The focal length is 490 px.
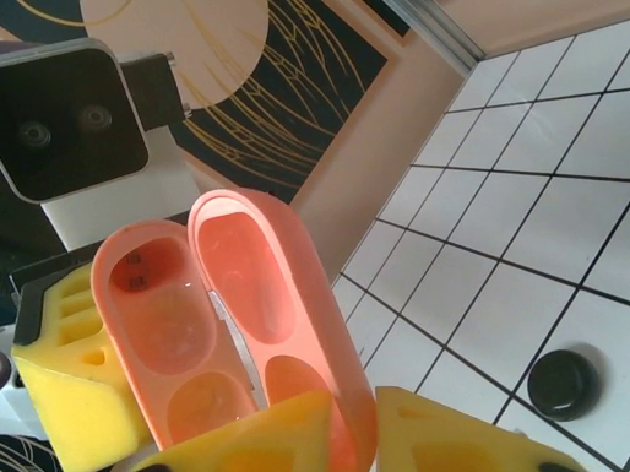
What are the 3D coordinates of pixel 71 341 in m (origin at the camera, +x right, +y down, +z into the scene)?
(-0.057, 0.025, 0.117)

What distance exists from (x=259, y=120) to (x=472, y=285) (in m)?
0.43

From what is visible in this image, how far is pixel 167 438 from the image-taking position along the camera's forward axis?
105mm

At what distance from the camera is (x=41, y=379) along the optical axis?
10.7 centimetres

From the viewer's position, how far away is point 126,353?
0.10 m

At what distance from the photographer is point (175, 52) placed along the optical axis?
705mm

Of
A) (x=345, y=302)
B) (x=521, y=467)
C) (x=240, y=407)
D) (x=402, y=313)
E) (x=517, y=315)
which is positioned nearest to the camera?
(x=521, y=467)

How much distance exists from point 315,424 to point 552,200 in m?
0.44

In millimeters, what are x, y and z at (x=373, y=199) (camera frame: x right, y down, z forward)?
(99, -62, 811)

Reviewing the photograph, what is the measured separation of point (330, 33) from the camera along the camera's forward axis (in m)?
0.76

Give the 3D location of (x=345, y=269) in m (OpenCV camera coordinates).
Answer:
(0.047, 0.051, 0.748)

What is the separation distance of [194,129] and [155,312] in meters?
0.66

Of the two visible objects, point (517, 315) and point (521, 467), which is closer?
point (521, 467)

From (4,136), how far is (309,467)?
13.5 cm

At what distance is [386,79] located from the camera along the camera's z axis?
792 mm

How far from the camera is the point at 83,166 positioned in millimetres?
156

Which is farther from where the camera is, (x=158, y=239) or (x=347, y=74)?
(x=347, y=74)

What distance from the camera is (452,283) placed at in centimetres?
50.5

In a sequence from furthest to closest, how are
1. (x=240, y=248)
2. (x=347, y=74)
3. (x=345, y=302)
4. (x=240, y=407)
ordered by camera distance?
(x=347, y=74), (x=345, y=302), (x=240, y=407), (x=240, y=248)

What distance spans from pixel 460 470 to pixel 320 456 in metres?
0.02

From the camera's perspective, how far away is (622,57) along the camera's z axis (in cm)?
47.4

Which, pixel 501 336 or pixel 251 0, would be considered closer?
pixel 501 336

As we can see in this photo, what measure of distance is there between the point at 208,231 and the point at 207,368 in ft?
0.13
